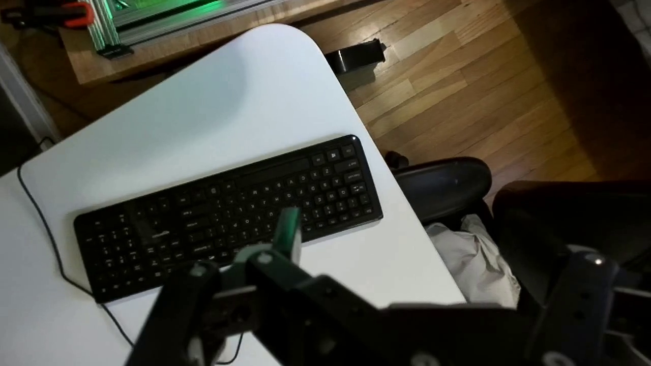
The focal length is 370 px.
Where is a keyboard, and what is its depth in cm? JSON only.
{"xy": [224, 219], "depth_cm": 56.4}
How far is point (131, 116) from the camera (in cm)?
57.0
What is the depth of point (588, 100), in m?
1.394
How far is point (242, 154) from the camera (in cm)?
57.7
